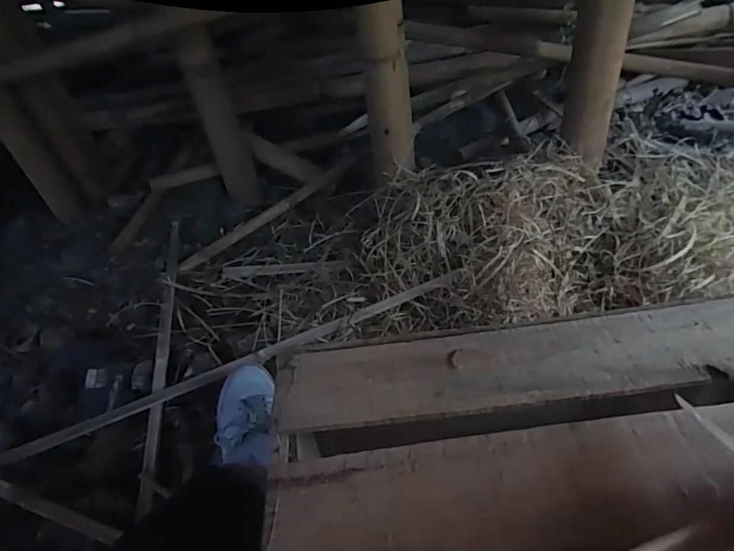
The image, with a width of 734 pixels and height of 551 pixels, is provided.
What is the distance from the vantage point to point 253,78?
1.475 meters

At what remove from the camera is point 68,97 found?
1.206m

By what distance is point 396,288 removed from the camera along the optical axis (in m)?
0.973

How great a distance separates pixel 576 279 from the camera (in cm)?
90.9

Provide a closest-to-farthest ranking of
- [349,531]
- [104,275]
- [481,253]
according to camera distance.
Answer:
[349,531], [481,253], [104,275]

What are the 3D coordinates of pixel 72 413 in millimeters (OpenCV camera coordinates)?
(-553, 259, 878)

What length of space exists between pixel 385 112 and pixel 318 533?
864 mm

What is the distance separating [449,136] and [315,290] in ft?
2.560

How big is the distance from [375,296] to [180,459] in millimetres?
462

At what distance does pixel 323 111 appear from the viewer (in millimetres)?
1612

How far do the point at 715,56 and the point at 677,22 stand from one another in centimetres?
30.9

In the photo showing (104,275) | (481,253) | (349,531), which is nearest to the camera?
(349,531)

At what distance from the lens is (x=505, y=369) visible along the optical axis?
43.1 centimetres

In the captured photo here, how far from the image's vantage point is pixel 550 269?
35.19 inches

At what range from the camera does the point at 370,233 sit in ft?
3.437

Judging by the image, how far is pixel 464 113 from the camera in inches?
61.83

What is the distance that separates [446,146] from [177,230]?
32.92 inches

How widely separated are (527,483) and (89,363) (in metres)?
0.866

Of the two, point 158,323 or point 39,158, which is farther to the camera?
point 39,158

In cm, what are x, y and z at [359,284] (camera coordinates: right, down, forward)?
(-1.6, 1.8, 99.6)

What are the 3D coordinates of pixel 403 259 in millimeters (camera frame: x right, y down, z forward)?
(77, -33, 984)

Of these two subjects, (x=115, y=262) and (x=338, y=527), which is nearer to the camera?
(x=338, y=527)

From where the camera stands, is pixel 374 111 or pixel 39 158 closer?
pixel 374 111
